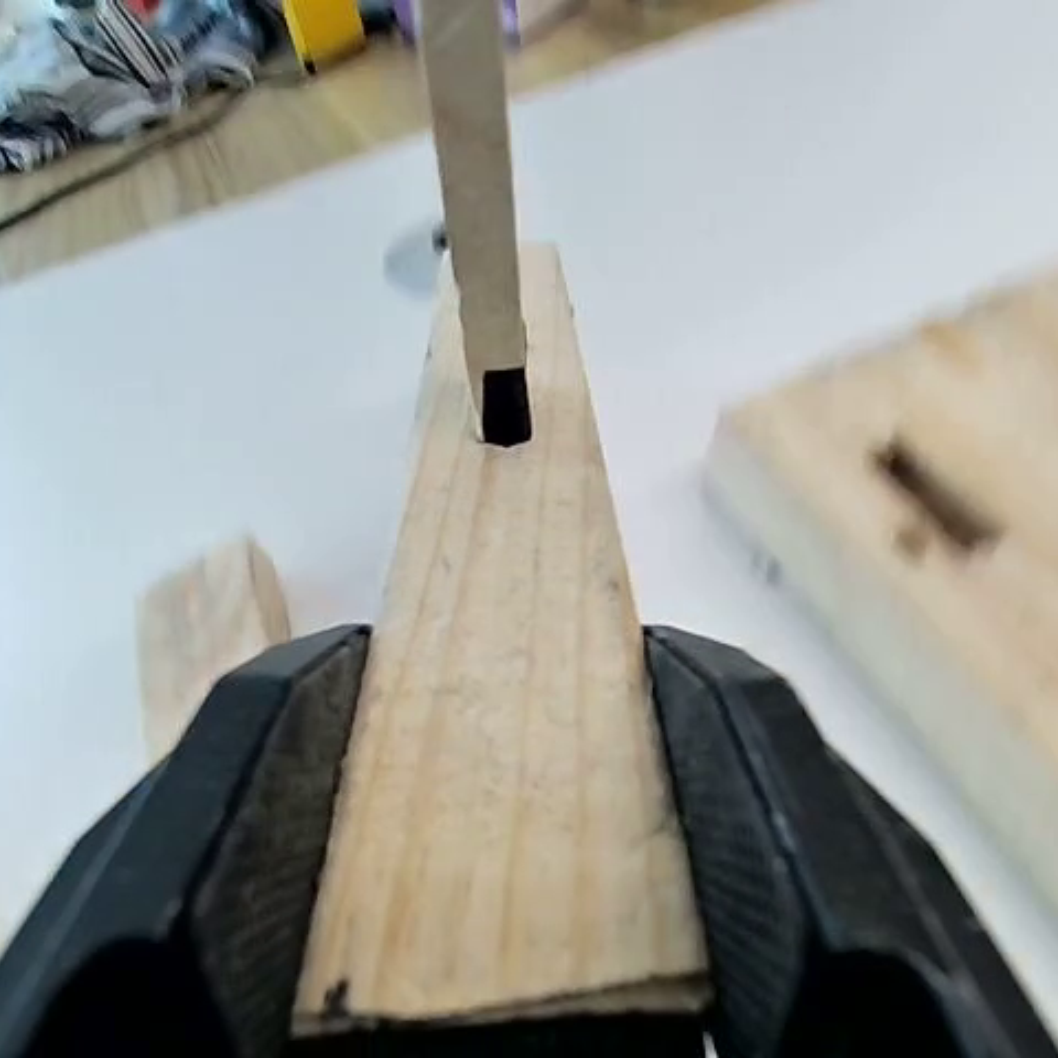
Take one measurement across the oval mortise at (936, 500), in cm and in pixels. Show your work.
Physical span ~ 3.1 cm
Edges: (879, 450), (988, 546)
Span in pixels = sqrt((988 - 879)**2 + (546 - 450)**2) = 145 px
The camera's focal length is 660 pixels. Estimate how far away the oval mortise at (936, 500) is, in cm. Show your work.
Distance from the camera = focal length * physical span / span in pixels = 660 * 3.1 / 145 = 14.1 cm
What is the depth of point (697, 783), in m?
0.07
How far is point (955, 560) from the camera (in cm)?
14.1
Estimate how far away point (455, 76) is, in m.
0.08
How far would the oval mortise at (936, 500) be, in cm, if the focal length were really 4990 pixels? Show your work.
Distance from the camera = focal length * physical span / span in pixels = 4990 * 3.1 / 145 = 106.7 cm
